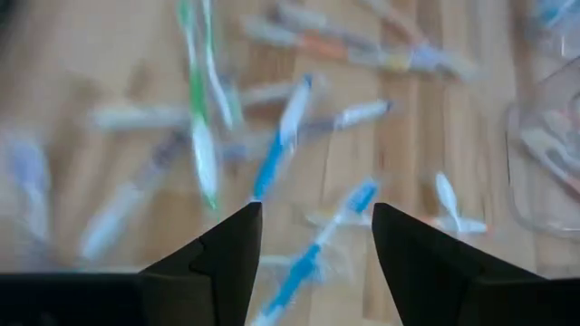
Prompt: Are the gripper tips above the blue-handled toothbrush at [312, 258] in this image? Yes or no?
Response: Yes

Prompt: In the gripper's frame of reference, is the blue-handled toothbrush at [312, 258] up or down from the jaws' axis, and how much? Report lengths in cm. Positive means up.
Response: -9.9

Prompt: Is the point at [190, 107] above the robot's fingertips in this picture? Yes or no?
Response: Yes

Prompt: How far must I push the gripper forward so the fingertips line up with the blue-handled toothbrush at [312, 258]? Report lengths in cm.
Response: 10.0

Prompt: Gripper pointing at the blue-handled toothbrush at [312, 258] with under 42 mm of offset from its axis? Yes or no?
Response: No

